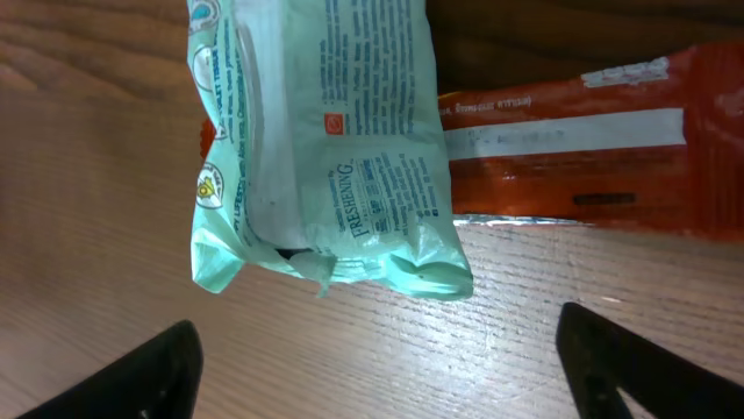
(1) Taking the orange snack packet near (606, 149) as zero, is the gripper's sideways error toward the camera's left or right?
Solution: left
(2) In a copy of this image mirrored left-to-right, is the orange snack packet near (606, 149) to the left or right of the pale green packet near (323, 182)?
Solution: left
